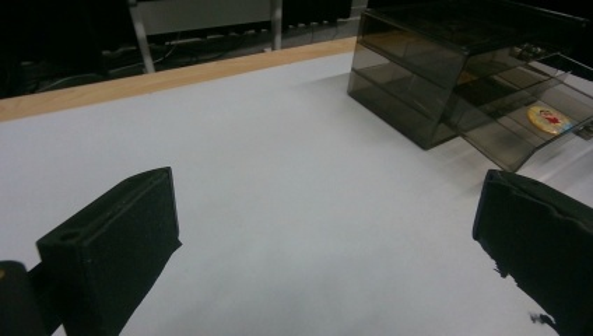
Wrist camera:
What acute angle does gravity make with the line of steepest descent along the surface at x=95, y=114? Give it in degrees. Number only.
90
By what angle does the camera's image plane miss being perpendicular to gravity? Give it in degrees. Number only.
48
